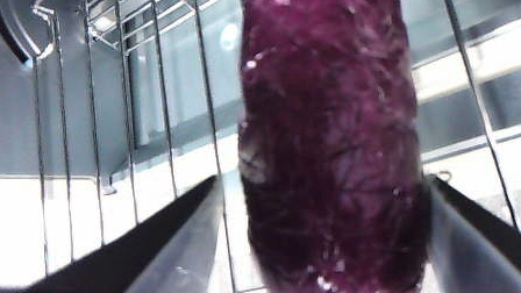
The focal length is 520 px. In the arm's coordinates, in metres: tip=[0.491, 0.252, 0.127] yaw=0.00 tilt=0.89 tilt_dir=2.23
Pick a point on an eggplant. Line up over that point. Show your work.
Eggplant: pixel (330, 100)
Going straight down, the gripper lands at: (331, 212)
Error right in the image ≈ 0.012 m
Error up in the image ≈ 0.021 m
Image right, in the arm's axes = (cos(yaw), sin(yaw)) = (cos(0.00), sin(0.00)) = (1.000, 0.000)
Image up, in the arm's axes = (-sin(yaw), cos(yaw)) = (0.000, 1.000)
Move = error right · image right + error up · image up = 0.012 · (1.000, 0.000) + 0.021 · (0.000, 1.000) = (0.012, 0.021) m
New position = tip + move = (0.491, 0.252) + (0.012, 0.021) = (0.503, 0.273) m
Distance to move = √(0.012² + 0.021²) = 0.024 m
Lined up to begin with (within 0.02 m)? 0.024 ≥ 0.02, so no
